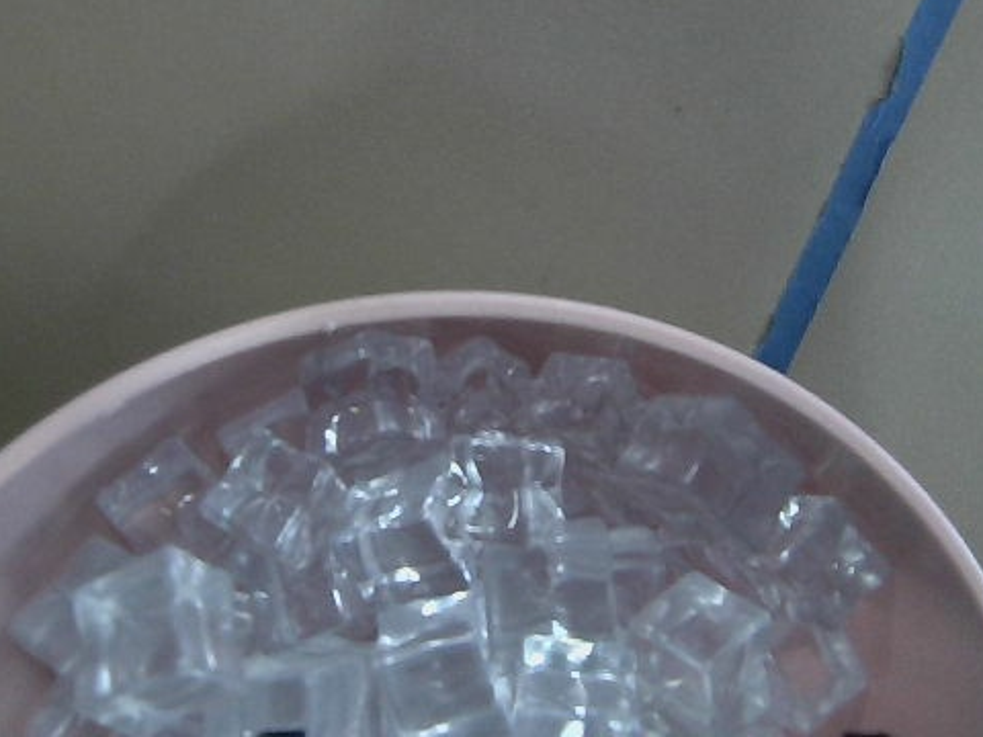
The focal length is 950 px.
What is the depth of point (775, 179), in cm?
24.1
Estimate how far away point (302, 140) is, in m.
0.227
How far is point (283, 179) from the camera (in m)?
0.228
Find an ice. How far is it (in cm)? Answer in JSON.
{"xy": [154, 666], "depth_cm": 16.2}
